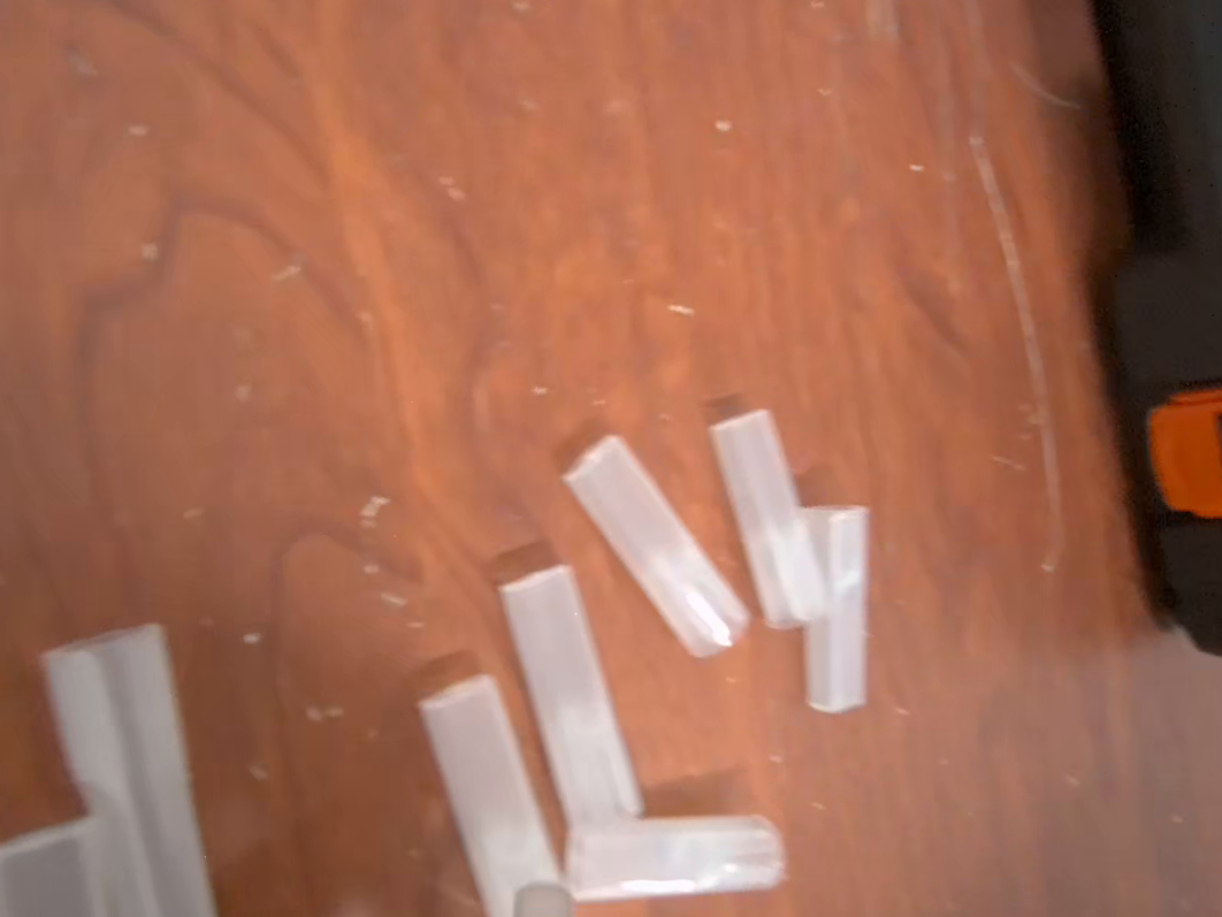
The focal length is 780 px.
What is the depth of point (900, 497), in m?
0.20
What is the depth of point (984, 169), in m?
0.22
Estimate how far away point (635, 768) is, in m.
0.15
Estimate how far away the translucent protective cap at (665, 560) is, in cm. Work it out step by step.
Actual size ≈ 4.5 cm
Opposite edges: (586, 451), (728, 645)
Apparent size = √((728 − 586)² + (645 − 451)²) = 240 px
Distance from the camera = focal length × actual size / apparent size = 780 × 4.5 / 240 = 14.6 cm
